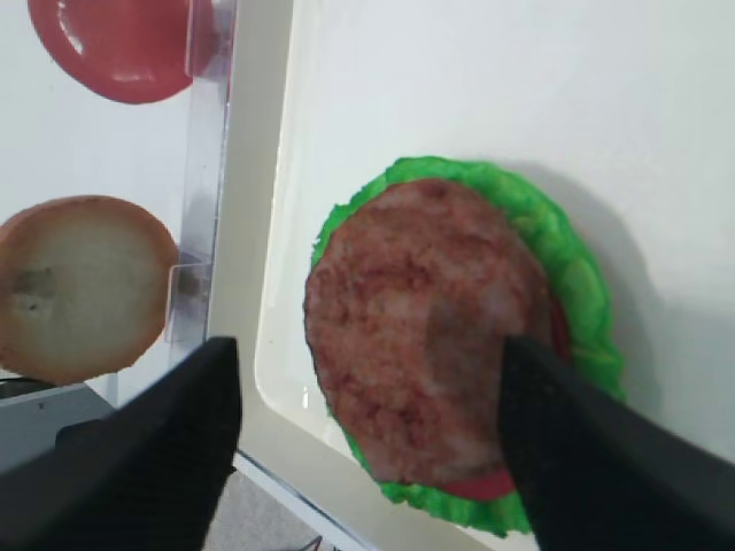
In the gripper frame, the vertical correction needed to align with the tray at (601,100) is 5.0 cm up.
Along where the gripper points, the separation between its tips and the tomato slice at (121,46) is 15.3 cm.
To center on the tomato slice at (121,46), the arm must translate left.
Measured left/right from the fingertips, the tray at (601,100) sits 7.0 cm to the right.
The forward distance from the fingertips along the gripper's axis to the tray at (601,100) is 7.0 cm.
